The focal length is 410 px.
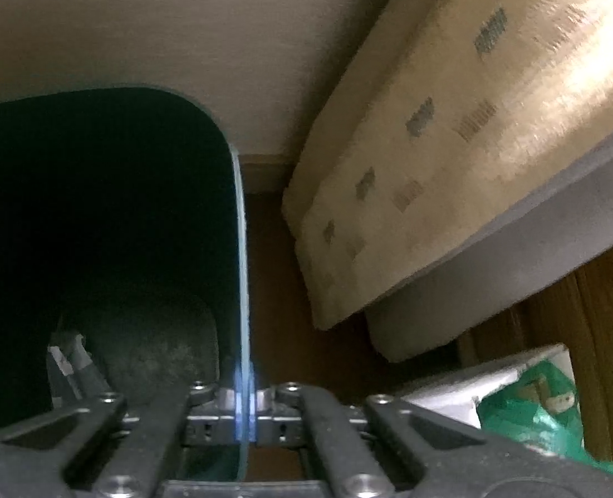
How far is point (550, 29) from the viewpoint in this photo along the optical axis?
0.175 metres

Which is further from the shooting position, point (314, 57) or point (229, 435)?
point (314, 57)

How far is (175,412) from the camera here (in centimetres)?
7.9

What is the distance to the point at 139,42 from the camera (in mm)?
325

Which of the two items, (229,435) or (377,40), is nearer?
(229,435)

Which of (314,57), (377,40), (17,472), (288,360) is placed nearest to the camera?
(17,472)

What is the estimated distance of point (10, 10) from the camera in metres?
0.228

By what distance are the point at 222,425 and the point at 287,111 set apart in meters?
0.443

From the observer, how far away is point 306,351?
1.727 ft

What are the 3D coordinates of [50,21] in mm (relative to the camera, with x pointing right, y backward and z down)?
(-204, -260, -194)

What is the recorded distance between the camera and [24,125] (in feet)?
0.482

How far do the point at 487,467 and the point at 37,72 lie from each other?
0.420 metres

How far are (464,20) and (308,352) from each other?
42.1cm

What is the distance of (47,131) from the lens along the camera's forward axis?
154mm

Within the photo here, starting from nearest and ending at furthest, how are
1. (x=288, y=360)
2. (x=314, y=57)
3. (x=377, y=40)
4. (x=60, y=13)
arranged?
(x=60, y=13) < (x=377, y=40) < (x=314, y=57) < (x=288, y=360)

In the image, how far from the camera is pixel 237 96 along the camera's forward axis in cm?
43.8

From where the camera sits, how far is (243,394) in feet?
0.337

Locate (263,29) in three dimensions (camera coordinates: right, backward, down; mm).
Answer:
(-36, -356, -209)

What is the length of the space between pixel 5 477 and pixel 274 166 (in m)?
0.553

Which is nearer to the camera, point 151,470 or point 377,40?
point 151,470

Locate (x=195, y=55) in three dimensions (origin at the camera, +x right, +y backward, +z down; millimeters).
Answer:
(-103, -366, -190)

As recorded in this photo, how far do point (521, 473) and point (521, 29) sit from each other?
0.757ft

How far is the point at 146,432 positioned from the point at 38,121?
0.148 meters
